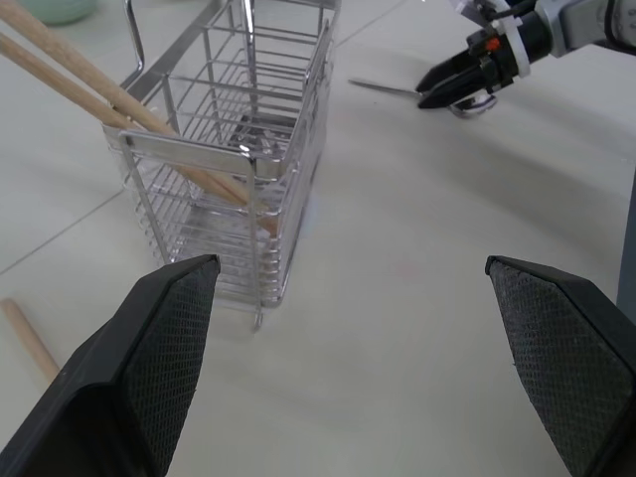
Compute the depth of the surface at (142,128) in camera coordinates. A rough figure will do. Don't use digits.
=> Nineteen centimetres.
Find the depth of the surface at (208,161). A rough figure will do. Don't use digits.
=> Seventeen centimetres.
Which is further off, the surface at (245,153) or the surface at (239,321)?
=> The surface at (239,321).
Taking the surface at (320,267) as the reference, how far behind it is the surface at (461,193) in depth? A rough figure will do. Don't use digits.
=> Six centimetres.
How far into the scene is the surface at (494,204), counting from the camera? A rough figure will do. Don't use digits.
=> Thirty-six centimetres.
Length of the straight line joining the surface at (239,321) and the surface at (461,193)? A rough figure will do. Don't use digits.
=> Twenty-four centimetres.
